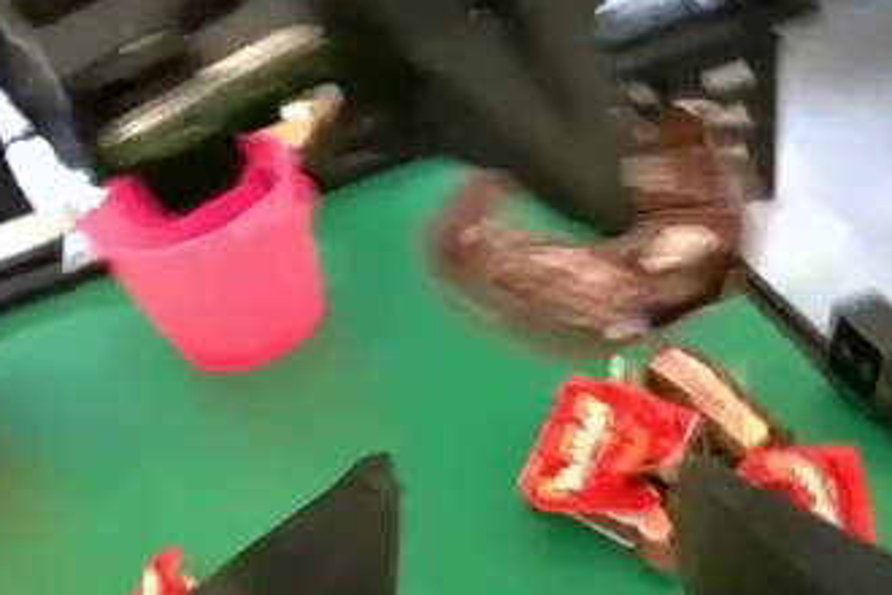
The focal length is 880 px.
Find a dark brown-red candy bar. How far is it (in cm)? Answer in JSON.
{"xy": [687, 379], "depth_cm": 47.5}
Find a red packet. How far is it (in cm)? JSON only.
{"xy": [812, 474], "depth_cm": 42.5}
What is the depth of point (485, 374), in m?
0.561
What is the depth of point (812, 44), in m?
2.504
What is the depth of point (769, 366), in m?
0.513
